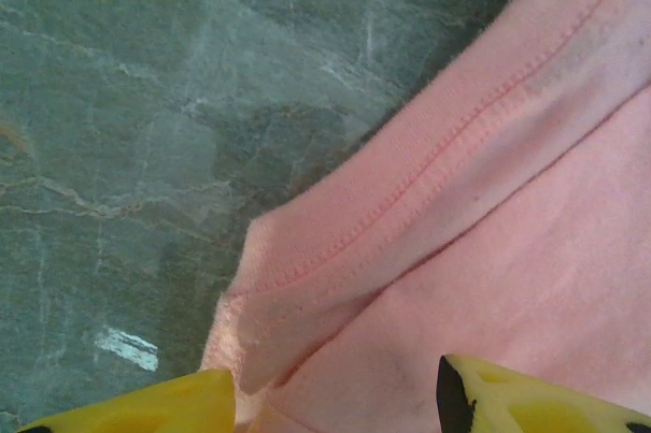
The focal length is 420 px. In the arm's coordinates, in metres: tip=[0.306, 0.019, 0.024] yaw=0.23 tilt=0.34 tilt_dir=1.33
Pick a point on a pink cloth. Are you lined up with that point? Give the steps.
Pink cloth: at (500, 230)
Going straight down, the gripper lands at: (328, 356)
Gap right in the picture ~ 0.042 m
Gap up in the picture ~ 0.029 m
Picture right, in the arm's axes = (cos(yaw), sin(yaw)) = (cos(0.23), sin(0.23)) = (0.974, 0.228)
Picture up, in the arm's axes = (-sin(yaw), cos(yaw)) = (-0.228, 0.974)
Move = gap right * picture right + gap up * picture up = 0.042 * (0.974, 0.228) + 0.029 * (-0.228, 0.974) = (0.034, 0.038) m
New position = tip + move = (0.306, 0.019) + (0.034, 0.038) = (0.340, 0.057) m
Distance to move = sqrt(0.034**2 + 0.038**2) = 0.051 m
Lined up (within 0.02 m)? 0.051 >= 0.02, so no
